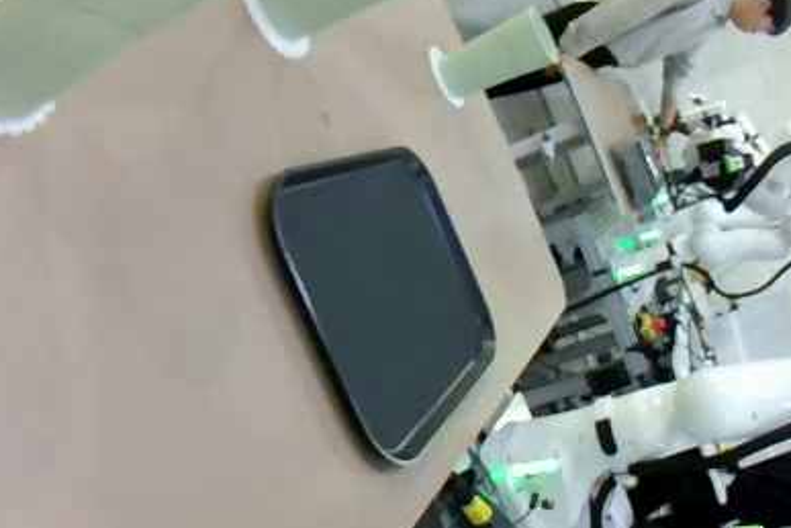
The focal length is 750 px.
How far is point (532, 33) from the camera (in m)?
0.973
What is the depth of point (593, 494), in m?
1.159
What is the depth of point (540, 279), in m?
1.148
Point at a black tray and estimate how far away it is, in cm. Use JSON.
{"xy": [383, 281], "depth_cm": 70.0}
